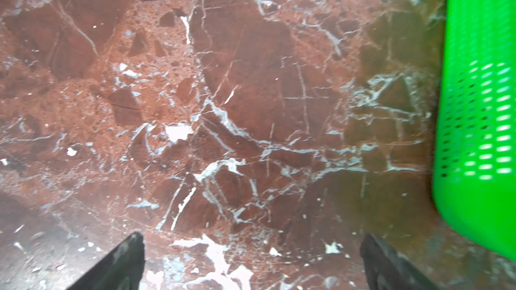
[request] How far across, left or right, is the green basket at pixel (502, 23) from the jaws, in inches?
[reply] Approximately 8.4 inches right.
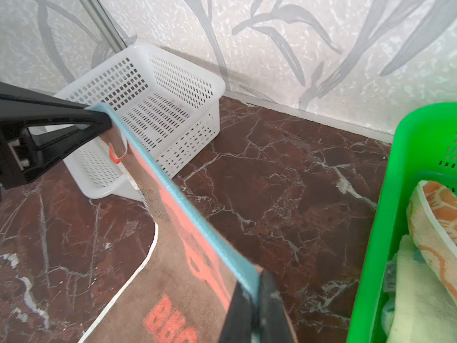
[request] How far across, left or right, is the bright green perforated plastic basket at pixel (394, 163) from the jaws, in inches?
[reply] Approximately 6.3 inches right.
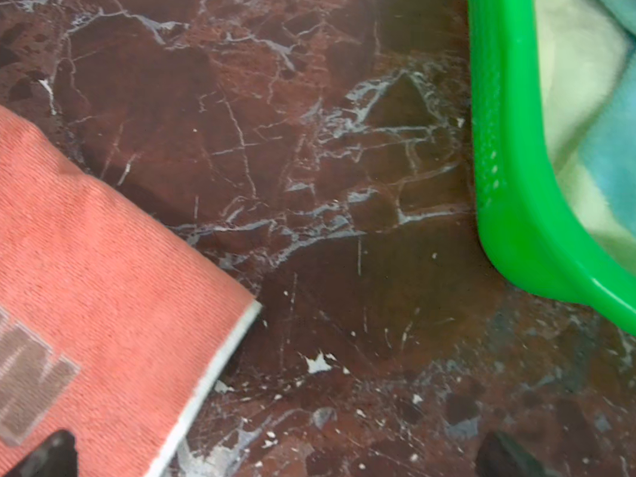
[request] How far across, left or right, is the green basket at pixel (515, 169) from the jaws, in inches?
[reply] Approximately 3.4 inches right.
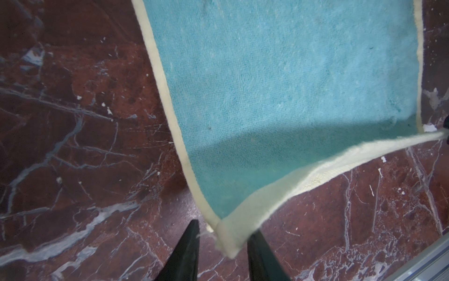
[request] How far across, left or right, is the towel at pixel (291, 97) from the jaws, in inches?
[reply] Approximately 2.4 inches right.
